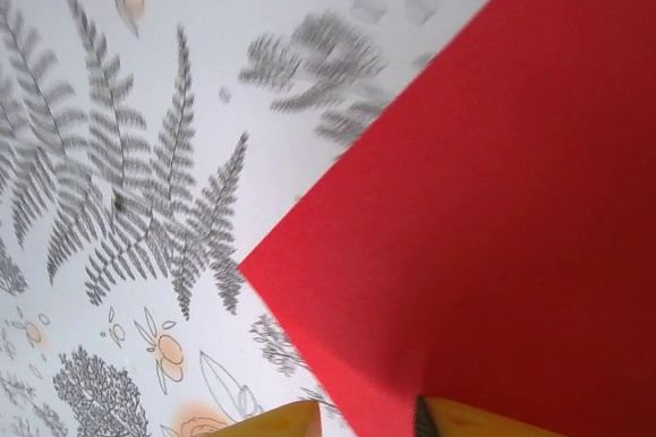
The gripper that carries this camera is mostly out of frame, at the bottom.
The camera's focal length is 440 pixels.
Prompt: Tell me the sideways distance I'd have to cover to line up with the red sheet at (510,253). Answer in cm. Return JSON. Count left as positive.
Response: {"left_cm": -2.6}

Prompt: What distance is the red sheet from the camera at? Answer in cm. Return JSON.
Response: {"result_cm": 8.4}

